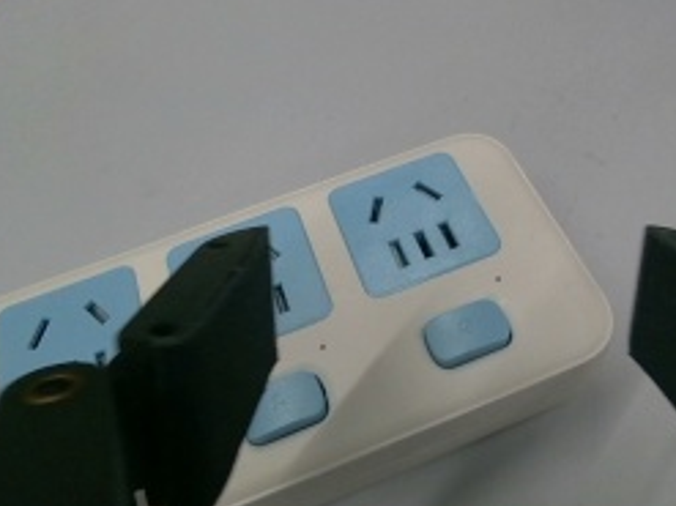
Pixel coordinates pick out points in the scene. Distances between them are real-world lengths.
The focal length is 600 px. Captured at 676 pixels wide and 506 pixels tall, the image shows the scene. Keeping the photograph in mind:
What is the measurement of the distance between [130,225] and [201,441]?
13.4cm

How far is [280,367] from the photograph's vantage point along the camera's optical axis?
132mm

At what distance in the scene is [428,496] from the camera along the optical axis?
139mm

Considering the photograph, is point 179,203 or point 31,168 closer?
point 179,203

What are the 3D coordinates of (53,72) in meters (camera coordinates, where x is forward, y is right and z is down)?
(0.243, -0.107, -0.069)

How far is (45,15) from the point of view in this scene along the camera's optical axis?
263mm

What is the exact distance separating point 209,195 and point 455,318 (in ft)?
0.32

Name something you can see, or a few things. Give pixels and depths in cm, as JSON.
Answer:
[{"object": "power strip", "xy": [409, 304], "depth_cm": 13.5}]

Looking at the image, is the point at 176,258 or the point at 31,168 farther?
the point at 31,168

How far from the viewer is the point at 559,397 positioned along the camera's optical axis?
0.14 meters

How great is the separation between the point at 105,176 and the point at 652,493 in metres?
0.19

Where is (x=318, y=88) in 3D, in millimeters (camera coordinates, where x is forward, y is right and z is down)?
(212, -6, -58)

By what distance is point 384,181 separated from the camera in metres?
0.15

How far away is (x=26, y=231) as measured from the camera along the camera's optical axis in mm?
203

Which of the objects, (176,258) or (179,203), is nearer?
(176,258)

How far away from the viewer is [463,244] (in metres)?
0.14

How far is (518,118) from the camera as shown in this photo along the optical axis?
0.19 metres

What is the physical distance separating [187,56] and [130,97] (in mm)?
26
